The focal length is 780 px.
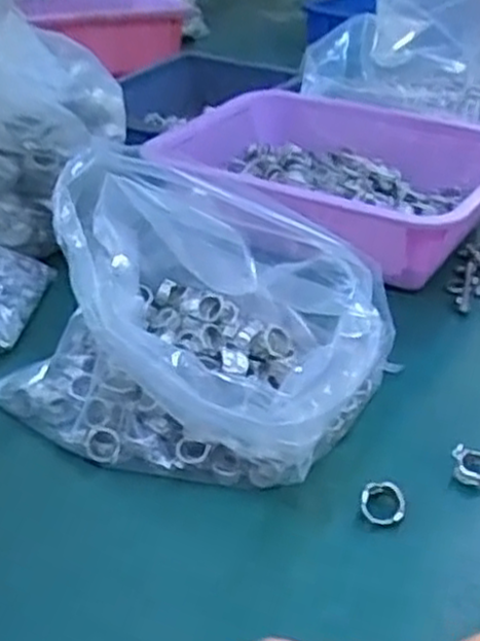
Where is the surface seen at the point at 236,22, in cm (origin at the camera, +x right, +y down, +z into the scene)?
(-0.2, -50.4, 139.1)

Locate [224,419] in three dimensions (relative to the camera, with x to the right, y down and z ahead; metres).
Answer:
(-0.008, 0.053, 0.416)

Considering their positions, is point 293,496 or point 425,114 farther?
point 425,114

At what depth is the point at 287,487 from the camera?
46.0 cm

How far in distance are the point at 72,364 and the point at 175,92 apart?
519 millimetres

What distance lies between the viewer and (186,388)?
0.41 m

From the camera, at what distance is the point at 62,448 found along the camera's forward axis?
0.49m

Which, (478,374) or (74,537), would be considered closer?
(74,537)

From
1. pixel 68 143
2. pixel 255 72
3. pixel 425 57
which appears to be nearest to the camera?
pixel 68 143

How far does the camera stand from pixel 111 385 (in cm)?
49.6

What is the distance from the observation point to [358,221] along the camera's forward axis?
0.61m

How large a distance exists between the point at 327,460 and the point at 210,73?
639 millimetres

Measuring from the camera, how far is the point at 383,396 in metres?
0.53

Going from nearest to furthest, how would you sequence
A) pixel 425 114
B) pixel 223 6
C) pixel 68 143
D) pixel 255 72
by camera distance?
1. pixel 68 143
2. pixel 425 114
3. pixel 255 72
4. pixel 223 6

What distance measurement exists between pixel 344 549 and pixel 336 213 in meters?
0.29

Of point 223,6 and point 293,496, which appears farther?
point 223,6

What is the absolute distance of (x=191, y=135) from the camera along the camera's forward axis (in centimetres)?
77.4

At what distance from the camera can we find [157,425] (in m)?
0.48

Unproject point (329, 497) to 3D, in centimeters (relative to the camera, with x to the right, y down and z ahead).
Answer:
(5.3, 10.4, 44.9)

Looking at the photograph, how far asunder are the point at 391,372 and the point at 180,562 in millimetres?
217

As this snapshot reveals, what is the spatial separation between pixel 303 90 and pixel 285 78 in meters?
0.10

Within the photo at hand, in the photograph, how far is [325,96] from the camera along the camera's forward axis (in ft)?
2.67

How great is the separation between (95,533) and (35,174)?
31.3 centimetres
